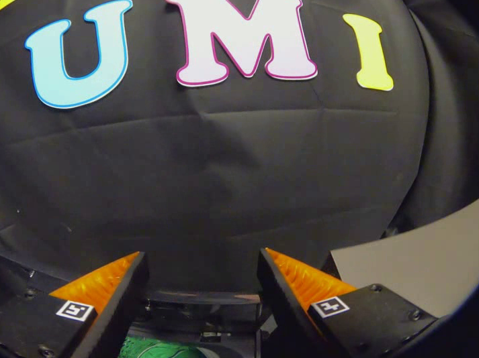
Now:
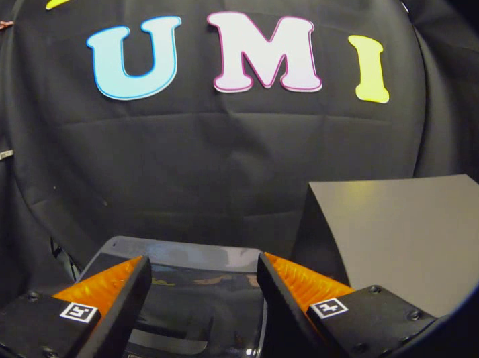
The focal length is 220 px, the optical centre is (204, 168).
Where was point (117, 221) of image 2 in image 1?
[84, 248]
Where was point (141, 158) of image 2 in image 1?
[98, 177]
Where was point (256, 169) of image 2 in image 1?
[239, 182]
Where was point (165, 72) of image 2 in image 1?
[114, 67]
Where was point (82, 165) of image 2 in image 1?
[37, 188]
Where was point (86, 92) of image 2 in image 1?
[29, 102]
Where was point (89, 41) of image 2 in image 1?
[27, 42]
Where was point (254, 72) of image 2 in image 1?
[229, 57]
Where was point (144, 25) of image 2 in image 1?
[87, 14]
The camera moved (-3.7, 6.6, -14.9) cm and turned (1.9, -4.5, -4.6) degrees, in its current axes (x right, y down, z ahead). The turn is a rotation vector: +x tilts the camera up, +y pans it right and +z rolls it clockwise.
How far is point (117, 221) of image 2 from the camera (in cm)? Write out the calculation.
Match in image 1: (84, 248)
Lens distortion: too large to triangulate
Estimated depth ≈ 83.9 cm
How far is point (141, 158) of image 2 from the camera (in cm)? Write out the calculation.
Match in image 1: (98, 177)
Lens distortion: too large to triangulate
Estimated depth ≈ 73.2 cm
